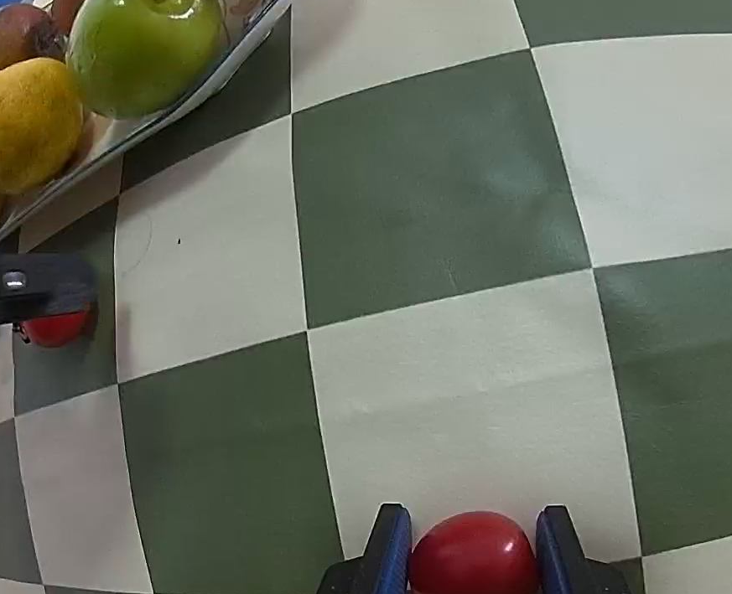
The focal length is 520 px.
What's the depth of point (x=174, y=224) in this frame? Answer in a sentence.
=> Seen from the camera, point (x=174, y=224) lies at a depth of 176 mm.
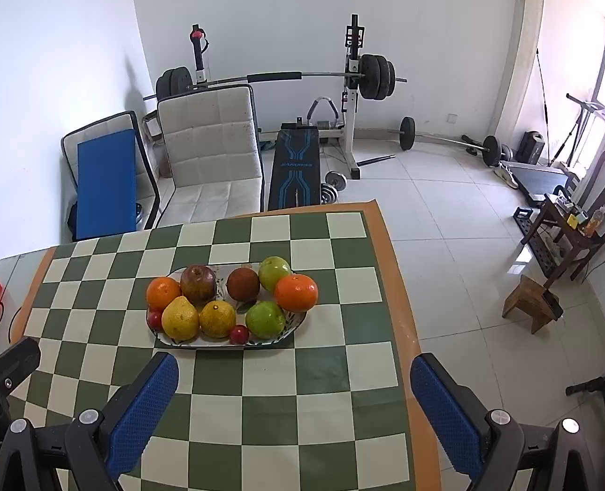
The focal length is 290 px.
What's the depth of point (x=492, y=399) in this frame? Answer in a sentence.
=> Seen from the camera, point (x=492, y=399) lies at a depth of 955 mm.
